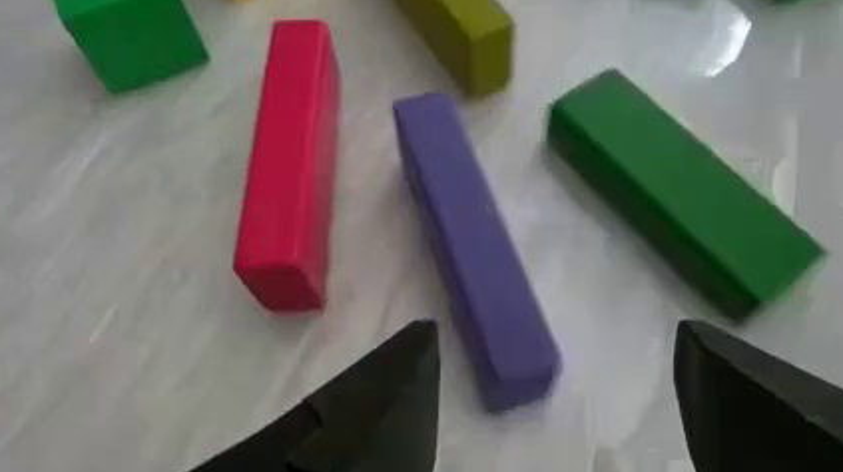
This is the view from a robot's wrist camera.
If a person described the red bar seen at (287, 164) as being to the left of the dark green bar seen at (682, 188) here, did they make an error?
no
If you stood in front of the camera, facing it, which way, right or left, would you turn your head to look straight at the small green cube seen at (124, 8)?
right
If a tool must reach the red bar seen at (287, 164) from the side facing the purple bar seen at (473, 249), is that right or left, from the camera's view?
right
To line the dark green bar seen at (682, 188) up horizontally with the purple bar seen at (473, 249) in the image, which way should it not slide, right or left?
right
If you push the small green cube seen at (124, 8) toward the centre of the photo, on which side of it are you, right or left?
left
